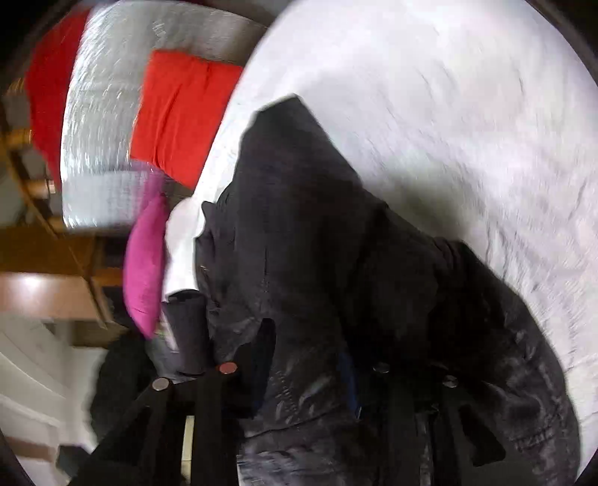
(1) Estimate how far from the lens the spot at pixel <190, 274> is. Use cm.
Solution: 45.9 centimetres.
(2) Tell me how far into the scene the spot at pixel <126, 181> sits, measured from the camera. Use cm.
Solution: 62.9 centimetres.
(3) Which has the larger depth value, the spot at pixel <274, 92> or the spot at pixel <210, 114>?
Solution: The spot at pixel <210, 114>.
(4) Can you measure the spot at pixel <126, 181> to the spot at pixel <296, 135>? Use cm.
Solution: 84.4 centimetres.
